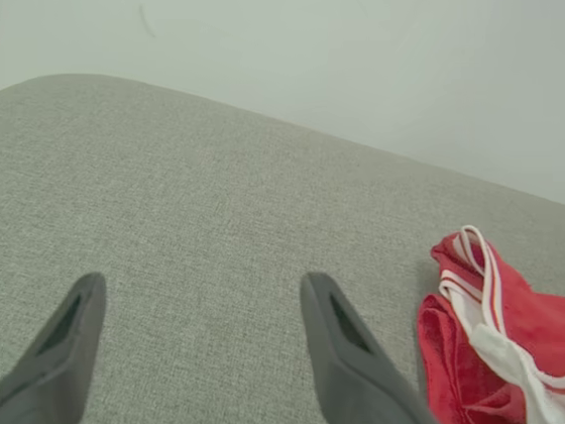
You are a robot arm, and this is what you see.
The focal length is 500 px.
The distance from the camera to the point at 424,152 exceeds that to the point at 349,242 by 36 centimetres.
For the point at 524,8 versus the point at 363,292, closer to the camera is the point at 363,292.
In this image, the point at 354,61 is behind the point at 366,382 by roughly 53 centimetres.
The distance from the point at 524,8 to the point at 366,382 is 60 centimetres.
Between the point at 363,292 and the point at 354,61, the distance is 41 centimetres.
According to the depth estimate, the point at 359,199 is 34 centimetres from the camera.
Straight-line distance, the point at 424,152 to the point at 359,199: 33 centimetres.
